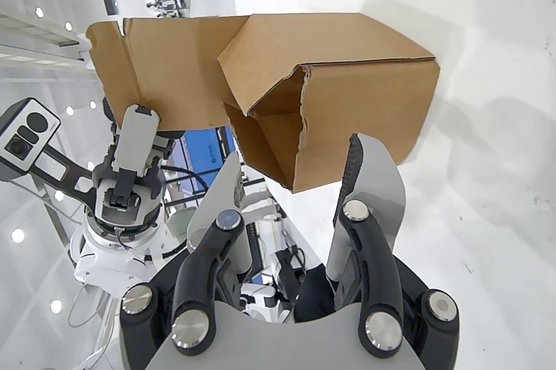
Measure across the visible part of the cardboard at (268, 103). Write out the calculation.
Physical span ≈ 20.1 cm
Endpoints: (111, 106), (430, 100)
Span in pixels = √((430 - 111)² + (106 - 100)²) = 319 px
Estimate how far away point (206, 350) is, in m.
0.06
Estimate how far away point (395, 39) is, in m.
0.15
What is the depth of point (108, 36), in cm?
15.0
